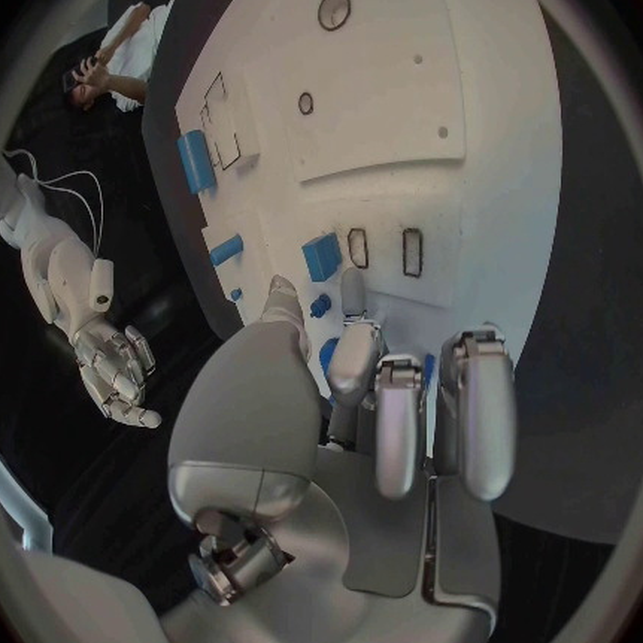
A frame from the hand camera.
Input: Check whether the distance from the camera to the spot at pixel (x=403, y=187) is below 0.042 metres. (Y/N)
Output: N
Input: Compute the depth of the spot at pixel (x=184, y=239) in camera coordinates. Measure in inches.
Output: 16.4
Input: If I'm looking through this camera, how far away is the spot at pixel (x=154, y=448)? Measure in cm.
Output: 62.8
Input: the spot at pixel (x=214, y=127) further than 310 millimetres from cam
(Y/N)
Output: N
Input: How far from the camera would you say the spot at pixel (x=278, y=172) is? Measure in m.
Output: 0.154
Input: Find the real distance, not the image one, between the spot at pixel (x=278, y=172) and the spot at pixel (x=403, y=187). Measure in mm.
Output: 106
